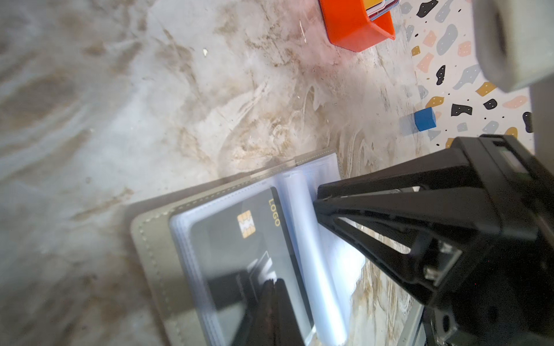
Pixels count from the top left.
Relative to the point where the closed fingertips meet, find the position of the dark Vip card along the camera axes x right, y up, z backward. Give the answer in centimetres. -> [-1.5, 2.5, 0.2]
